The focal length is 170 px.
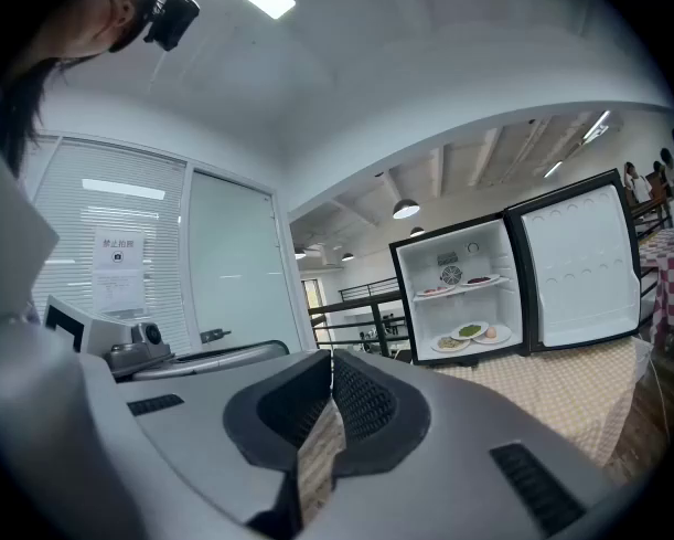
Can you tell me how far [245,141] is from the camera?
1.572m

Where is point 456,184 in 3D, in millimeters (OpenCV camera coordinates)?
(3501, -2494, 3998)

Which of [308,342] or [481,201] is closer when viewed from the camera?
[308,342]

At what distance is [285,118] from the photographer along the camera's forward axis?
201.2 centimetres

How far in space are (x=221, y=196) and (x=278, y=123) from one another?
1846 mm

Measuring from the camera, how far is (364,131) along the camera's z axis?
1414mm

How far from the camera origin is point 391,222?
5.221 metres

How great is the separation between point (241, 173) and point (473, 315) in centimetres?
216.7

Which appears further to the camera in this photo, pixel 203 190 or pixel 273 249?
pixel 273 249

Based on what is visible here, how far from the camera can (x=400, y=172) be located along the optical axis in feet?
11.676

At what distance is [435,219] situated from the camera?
468.4cm

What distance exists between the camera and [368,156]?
1397 millimetres

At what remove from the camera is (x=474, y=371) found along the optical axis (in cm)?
40.7

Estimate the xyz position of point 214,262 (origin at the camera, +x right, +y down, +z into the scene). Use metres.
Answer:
(-0.938, -0.061, 1.103)

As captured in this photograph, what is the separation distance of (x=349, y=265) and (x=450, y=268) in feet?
15.662

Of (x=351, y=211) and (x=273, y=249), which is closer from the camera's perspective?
(x=273, y=249)

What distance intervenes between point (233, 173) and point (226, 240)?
71.1cm

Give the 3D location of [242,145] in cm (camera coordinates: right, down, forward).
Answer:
(-110.5, -147.1, 152.4)

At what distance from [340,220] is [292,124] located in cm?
294.1

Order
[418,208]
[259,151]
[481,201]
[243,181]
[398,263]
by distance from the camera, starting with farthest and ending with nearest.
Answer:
1. [481,201]
2. [418,208]
3. [259,151]
4. [243,181]
5. [398,263]

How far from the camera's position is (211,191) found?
1172 mm

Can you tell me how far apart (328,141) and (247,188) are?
3.437 feet

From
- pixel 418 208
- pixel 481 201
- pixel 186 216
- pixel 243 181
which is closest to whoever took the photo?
pixel 186 216
